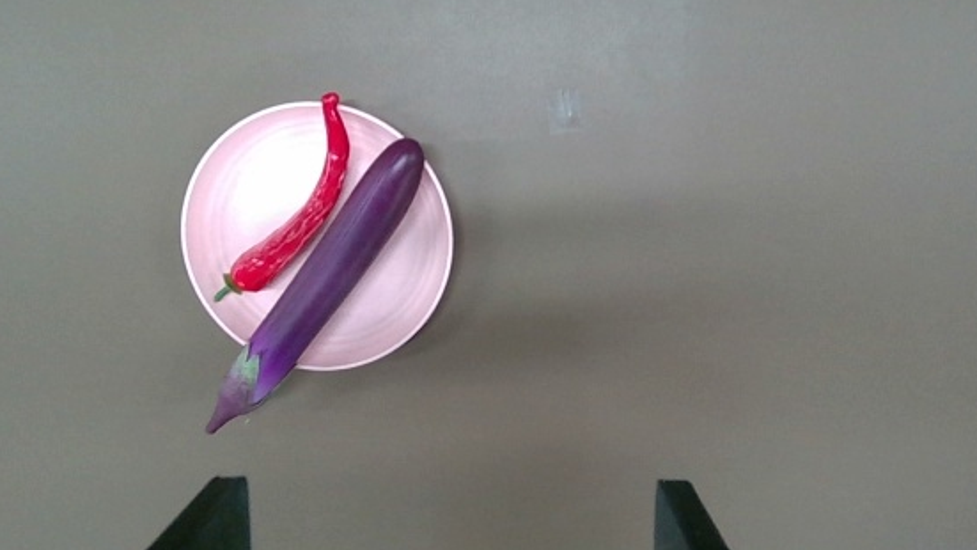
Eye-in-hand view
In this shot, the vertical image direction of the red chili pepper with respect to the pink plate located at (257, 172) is down.
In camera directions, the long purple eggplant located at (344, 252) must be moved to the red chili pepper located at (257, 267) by 6.9 centimeters left, 1.1 centimeters down and 2.3 centimeters forward.
